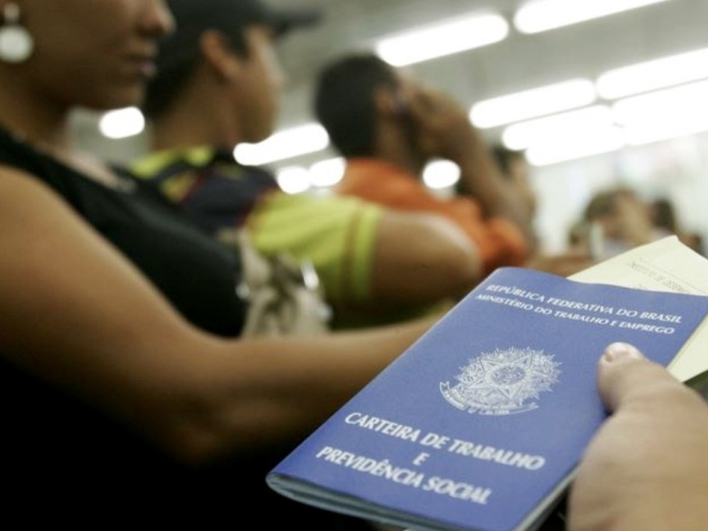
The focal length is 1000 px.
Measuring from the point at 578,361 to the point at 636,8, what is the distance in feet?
23.1

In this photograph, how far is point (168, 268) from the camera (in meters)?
1.08

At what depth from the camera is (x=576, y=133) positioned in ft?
32.1

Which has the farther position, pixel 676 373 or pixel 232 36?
pixel 232 36

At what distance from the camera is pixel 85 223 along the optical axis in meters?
1.00

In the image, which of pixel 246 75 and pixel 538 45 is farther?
pixel 538 45

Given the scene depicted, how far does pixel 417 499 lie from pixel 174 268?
27.6 inches

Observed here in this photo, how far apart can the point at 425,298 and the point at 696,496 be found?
0.92 m

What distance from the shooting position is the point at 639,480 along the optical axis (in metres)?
0.40

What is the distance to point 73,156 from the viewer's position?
1.35 meters

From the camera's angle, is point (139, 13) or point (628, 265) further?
point (139, 13)

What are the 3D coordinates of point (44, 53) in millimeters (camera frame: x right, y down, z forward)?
(-374, -256, 1215)

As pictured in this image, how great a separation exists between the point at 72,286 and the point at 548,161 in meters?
9.73

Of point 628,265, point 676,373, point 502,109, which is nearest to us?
point 676,373

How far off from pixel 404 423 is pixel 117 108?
3.06 feet

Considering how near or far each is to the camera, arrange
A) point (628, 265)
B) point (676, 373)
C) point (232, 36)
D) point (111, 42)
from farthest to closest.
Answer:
1. point (232, 36)
2. point (111, 42)
3. point (628, 265)
4. point (676, 373)

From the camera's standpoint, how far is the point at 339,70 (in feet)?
7.37

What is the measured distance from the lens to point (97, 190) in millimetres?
1118

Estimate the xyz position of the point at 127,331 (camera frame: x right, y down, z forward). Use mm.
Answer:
(-204, 59, 903)

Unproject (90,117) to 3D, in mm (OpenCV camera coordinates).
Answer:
(-2163, -1211, 8224)

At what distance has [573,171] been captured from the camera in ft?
33.0

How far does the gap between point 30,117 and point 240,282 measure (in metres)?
0.34

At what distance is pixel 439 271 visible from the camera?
1.31m
